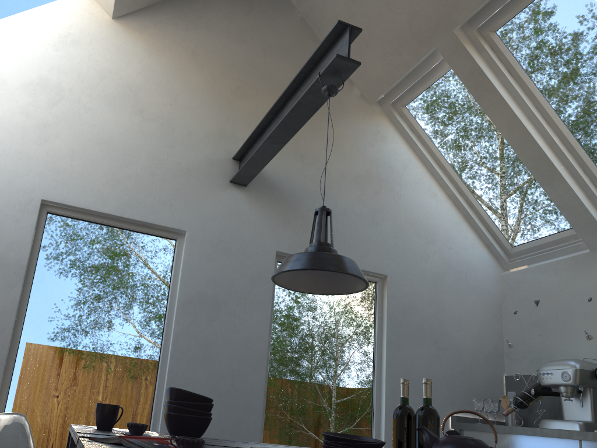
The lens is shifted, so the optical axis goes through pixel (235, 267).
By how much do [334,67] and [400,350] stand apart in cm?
236

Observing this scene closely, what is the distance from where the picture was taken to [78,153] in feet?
11.4

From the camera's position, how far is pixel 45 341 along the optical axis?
10.6 feet

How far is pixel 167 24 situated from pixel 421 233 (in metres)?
2.66

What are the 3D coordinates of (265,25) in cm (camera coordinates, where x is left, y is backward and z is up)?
(-27, -428, 203)

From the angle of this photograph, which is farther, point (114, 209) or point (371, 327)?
point (371, 327)

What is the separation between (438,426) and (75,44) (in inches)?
133

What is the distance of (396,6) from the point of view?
3.75m

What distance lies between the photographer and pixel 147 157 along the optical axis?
3.65m

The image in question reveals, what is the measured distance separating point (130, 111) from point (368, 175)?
200 cm

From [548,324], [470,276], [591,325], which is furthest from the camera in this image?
[470,276]

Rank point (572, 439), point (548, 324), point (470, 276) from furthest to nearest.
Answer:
point (470, 276)
point (548, 324)
point (572, 439)

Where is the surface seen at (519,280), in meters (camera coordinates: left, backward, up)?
(-2.40, -4.32, -0.11)

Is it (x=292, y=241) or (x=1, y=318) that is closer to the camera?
(x=1, y=318)

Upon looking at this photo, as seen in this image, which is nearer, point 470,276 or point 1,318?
point 1,318

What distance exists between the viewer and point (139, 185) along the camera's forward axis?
3582 mm

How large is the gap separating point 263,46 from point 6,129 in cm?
216

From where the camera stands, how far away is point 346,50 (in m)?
2.44

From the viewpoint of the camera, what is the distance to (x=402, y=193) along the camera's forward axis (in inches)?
171

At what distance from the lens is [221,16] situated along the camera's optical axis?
4.15 metres

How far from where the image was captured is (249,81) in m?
4.10

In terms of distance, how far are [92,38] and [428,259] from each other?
3.15 metres

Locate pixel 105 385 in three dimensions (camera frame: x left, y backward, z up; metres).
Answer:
(0.84, -3.29, -0.76)
